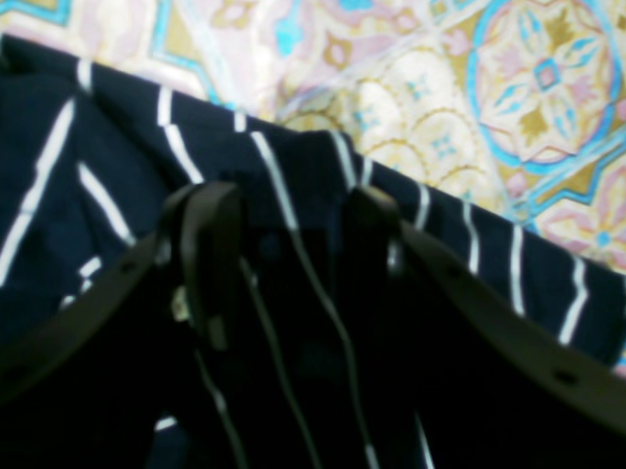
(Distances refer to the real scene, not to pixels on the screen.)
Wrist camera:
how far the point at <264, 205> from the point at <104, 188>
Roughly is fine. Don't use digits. two inches
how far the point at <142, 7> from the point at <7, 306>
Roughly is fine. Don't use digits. four inches
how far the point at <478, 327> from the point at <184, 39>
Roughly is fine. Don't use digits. five inches
